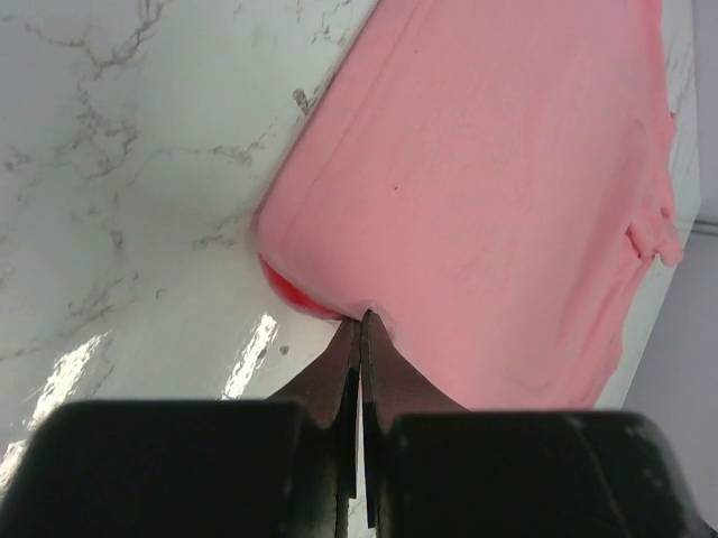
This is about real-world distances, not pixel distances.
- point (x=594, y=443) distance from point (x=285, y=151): 16.7cm
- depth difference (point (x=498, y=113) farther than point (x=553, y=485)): 24.3cm
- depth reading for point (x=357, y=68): 19.2cm
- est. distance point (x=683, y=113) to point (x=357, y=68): 58.5cm
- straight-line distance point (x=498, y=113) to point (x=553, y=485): 27.7cm
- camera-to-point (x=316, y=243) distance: 19.9cm
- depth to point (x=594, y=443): 3.2cm
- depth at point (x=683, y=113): 57.6cm
